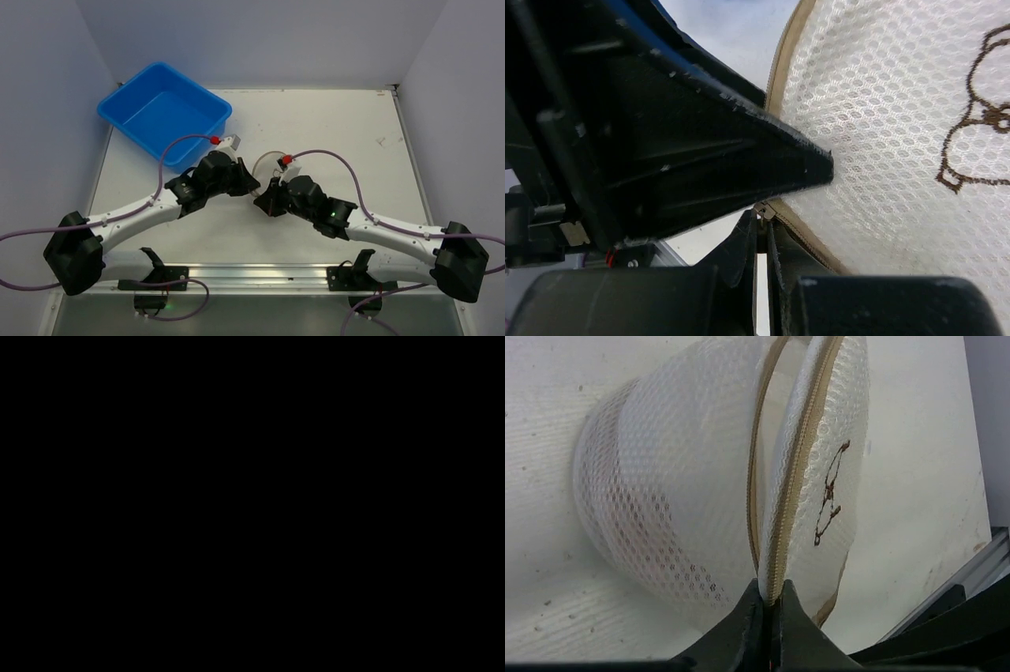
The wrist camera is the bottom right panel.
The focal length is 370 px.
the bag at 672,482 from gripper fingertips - 0.070 metres
